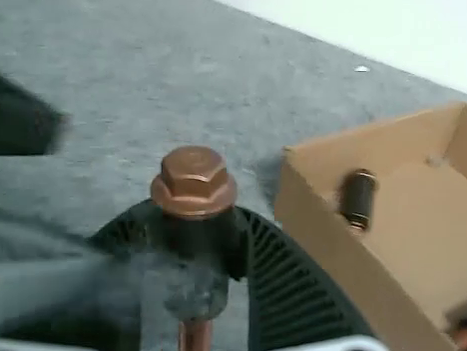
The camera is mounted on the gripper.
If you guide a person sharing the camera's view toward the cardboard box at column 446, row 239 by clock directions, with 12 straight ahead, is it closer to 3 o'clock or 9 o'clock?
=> 3 o'clock
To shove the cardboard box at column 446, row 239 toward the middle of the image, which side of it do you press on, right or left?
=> Right
